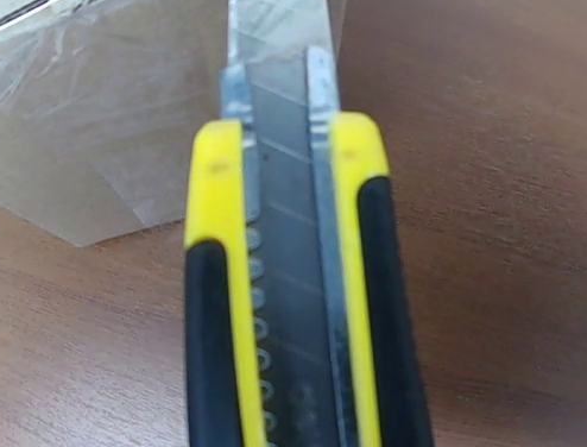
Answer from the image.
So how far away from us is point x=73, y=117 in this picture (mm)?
123mm
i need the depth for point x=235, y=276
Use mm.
65mm
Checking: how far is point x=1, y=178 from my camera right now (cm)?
14.0cm
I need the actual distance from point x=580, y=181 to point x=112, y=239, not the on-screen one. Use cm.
25.0cm
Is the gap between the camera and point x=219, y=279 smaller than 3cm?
no
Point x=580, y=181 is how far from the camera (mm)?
239mm
